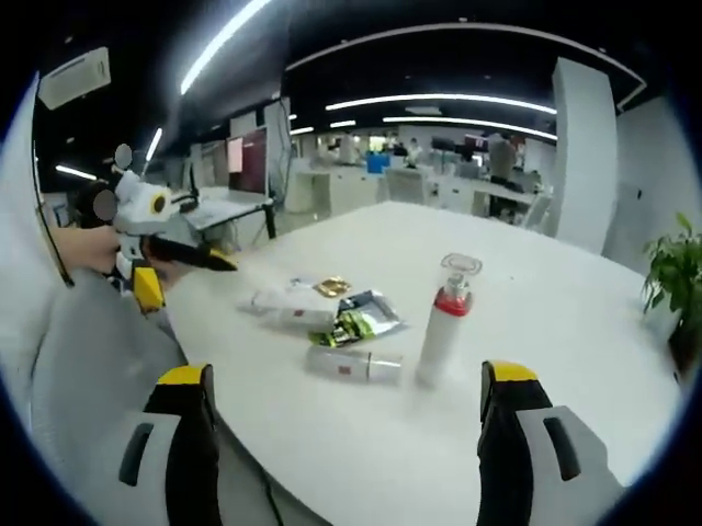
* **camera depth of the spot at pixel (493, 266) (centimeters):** 54.2
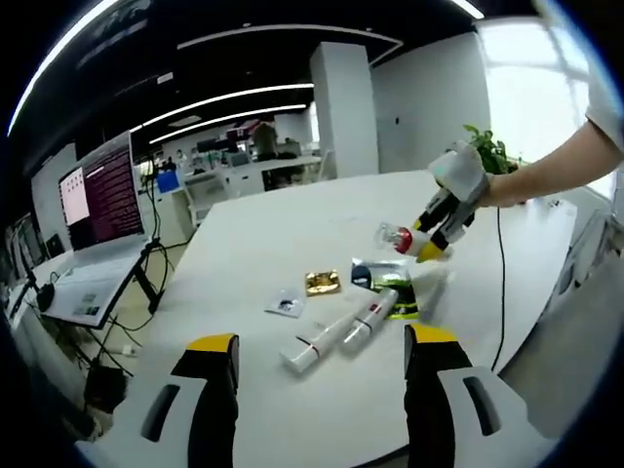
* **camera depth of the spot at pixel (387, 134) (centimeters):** 338.8
